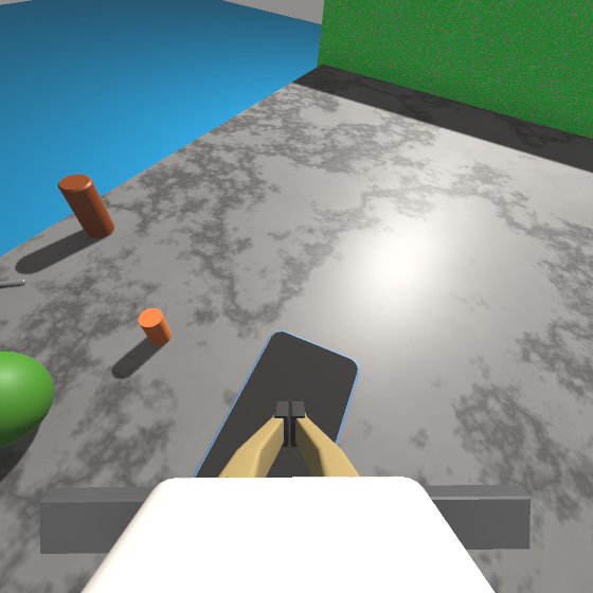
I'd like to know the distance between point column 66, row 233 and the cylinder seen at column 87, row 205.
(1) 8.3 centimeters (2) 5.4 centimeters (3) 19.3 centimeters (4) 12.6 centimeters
2

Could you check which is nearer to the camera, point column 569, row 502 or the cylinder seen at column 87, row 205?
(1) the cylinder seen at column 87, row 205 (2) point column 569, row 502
2

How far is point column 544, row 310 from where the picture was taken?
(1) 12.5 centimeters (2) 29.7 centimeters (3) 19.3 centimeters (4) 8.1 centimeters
2

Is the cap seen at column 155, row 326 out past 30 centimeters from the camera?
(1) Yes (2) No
2

